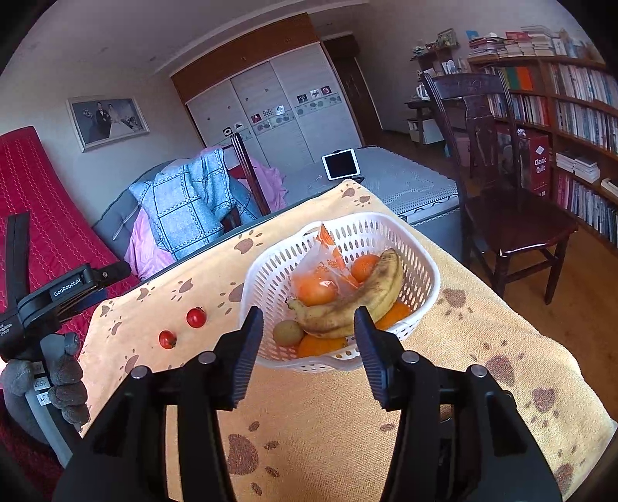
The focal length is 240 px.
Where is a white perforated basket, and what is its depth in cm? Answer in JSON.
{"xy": [421, 267], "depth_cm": 18.1}
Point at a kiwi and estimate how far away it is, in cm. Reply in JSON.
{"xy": [288, 332], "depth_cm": 20.4}
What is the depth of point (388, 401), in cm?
6.3
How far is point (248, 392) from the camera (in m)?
0.209
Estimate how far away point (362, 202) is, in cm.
41.5
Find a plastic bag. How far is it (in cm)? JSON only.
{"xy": [328, 267], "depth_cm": 21.6}
